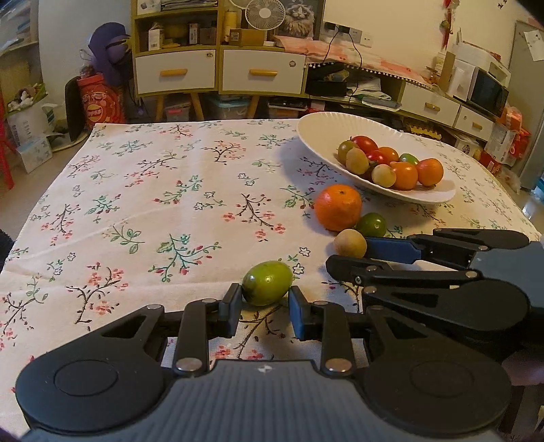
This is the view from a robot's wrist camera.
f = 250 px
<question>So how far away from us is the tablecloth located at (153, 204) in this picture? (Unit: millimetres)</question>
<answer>approx. 226 mm</answer>
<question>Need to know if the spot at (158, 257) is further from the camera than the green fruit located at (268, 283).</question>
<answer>yes</answer>
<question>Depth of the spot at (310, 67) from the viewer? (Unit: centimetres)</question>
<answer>approx. 95.3 cm</answer>
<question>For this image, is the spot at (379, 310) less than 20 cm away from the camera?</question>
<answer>yes</answer>
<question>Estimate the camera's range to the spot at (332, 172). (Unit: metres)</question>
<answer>approx. 0.295 m</answer>
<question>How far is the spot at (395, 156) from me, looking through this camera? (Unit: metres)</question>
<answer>approx. 0.285 m</answer>
